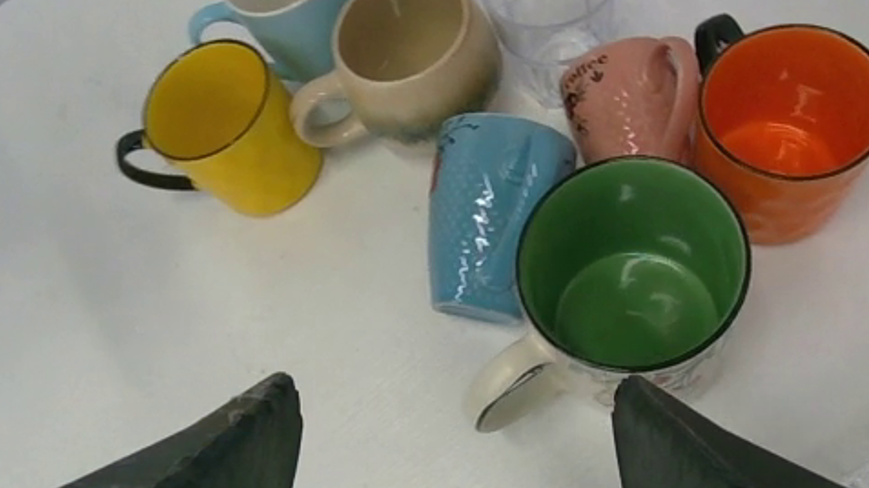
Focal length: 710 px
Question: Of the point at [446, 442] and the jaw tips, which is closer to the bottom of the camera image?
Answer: The point at [446, 442] is nearer the bottom of the camera image than the jaw tips.

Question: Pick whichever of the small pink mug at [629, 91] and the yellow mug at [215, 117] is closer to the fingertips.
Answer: If you compare the small pink mug at [629, 91] and the yellow mug at [215, 117], the one nearest the gripper jaws is the small pink mug.

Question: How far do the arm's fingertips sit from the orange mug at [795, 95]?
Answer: The gap from the gripper tips to the orange mug at [795, 95] is around 0.322 m.

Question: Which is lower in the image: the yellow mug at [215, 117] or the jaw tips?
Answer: In the image, the jaw tips appear lower than the yellow mug at [215, 117].

